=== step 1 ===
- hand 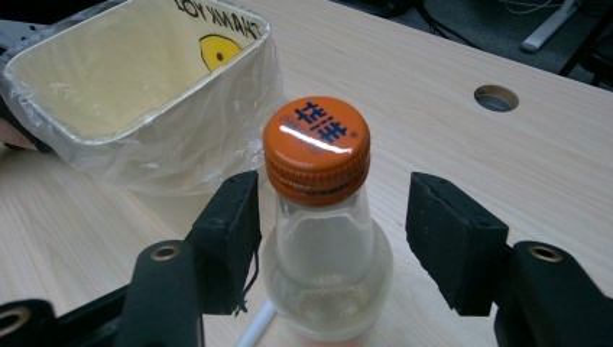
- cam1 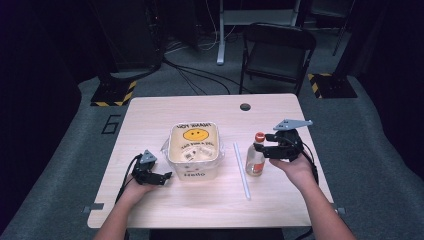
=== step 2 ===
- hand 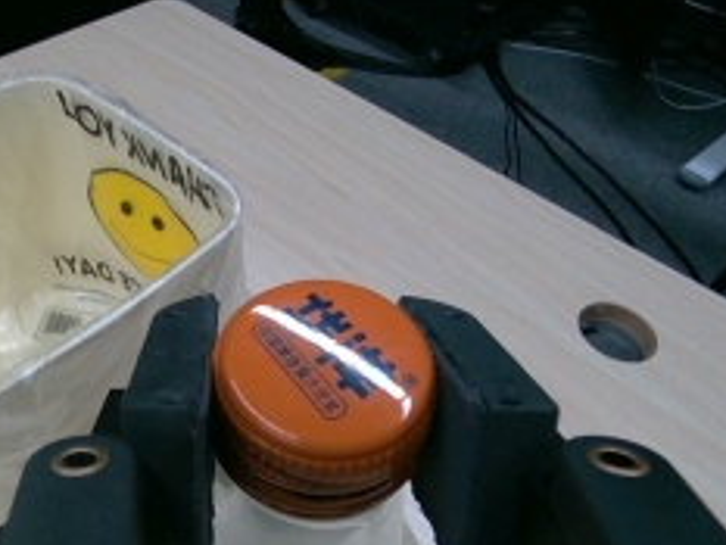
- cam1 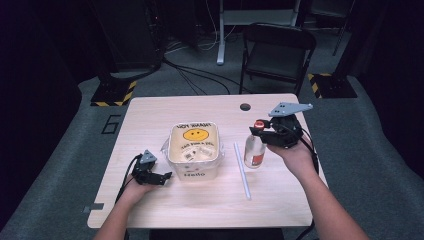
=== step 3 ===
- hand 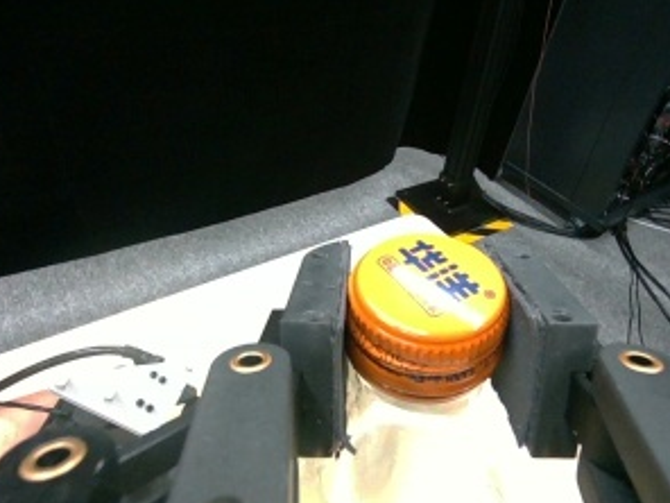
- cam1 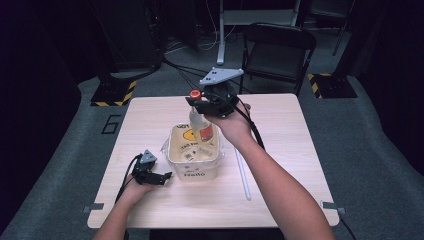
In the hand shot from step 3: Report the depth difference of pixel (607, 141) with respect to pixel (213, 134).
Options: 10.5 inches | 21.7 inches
10.5 inches
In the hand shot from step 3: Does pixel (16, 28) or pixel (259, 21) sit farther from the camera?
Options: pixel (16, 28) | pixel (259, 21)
pixel (259, 21)
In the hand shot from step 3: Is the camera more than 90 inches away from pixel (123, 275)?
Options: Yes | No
No
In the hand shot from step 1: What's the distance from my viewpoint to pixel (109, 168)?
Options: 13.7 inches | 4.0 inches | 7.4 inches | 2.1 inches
7.4 inches
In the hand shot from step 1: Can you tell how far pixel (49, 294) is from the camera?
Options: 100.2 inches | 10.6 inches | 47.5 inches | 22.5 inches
10.6 inches
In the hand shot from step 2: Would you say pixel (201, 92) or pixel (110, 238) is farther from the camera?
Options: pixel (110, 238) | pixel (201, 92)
pixel (201, 92)
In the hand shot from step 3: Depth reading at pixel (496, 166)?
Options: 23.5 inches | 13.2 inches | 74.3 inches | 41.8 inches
74.3 inches
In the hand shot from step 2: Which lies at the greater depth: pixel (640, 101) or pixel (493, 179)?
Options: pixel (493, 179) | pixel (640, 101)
pixel (640, 101)
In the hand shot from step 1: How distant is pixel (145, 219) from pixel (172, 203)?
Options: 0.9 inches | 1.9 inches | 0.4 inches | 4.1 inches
1.9 inches
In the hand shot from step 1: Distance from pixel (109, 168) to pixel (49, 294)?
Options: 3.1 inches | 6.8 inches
6.8 inches
